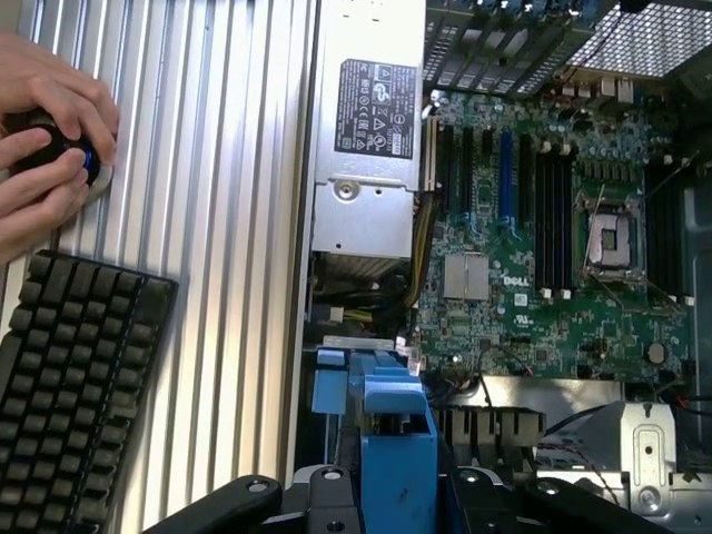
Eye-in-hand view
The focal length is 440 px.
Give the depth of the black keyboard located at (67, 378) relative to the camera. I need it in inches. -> 14 in
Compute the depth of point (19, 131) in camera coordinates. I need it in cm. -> 37 cm
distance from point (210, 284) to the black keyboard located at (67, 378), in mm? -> 141 mm
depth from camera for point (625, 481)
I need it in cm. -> 34 cm
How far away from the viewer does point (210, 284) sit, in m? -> 0.42 m
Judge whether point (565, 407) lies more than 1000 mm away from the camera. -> nope
